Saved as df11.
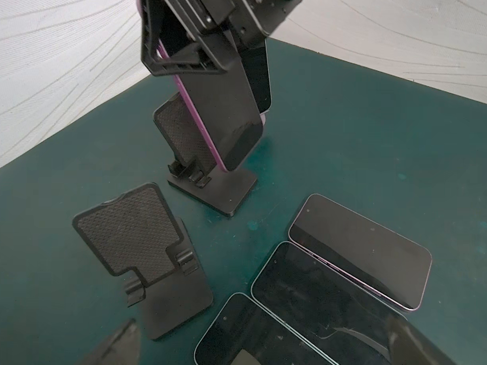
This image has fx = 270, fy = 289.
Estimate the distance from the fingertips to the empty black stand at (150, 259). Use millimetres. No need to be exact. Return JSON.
{"result_mm": 185}

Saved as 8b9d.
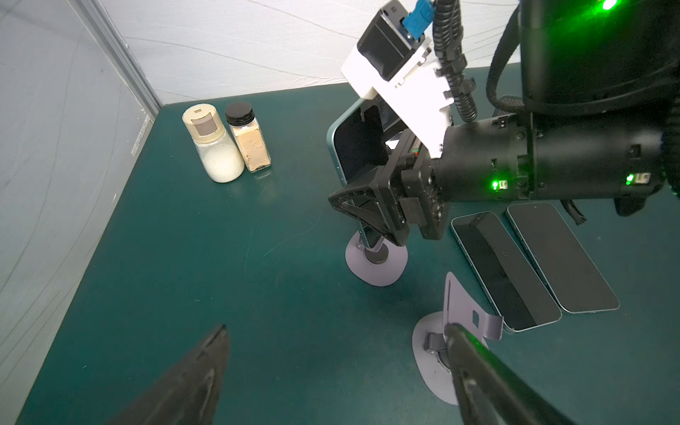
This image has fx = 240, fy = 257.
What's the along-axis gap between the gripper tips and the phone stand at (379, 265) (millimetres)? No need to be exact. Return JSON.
{"result_mm": 194}

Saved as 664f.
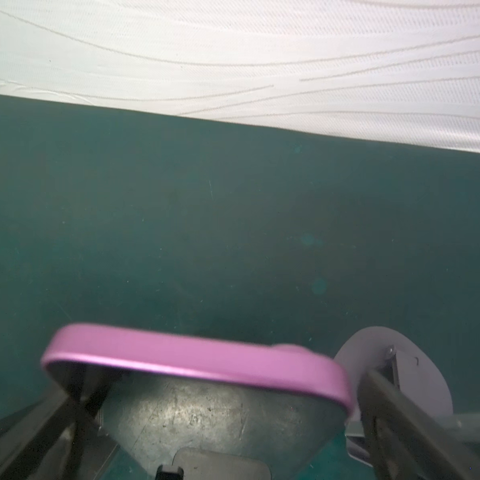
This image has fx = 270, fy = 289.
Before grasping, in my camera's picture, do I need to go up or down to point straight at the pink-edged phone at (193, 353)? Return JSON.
{"result": "up"}

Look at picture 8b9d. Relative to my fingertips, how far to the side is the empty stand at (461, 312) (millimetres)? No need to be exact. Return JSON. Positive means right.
{"right_mm": 108}

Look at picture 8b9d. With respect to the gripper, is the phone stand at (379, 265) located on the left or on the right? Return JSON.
{"result": "right"}

